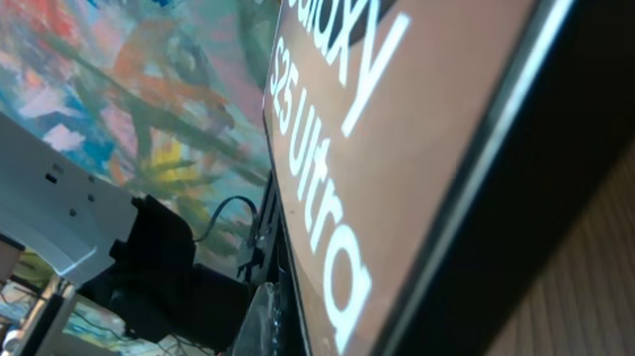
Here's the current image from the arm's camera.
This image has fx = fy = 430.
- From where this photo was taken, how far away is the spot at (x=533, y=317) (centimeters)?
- 22.2 cm
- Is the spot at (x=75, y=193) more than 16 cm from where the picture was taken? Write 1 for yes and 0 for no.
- 1
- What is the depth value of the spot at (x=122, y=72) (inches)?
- 38.3 in
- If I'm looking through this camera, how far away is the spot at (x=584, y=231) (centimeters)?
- 22.4 cm
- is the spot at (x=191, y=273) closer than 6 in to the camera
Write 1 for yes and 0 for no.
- 0
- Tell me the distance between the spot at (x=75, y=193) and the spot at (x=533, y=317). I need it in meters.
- 0.281 m
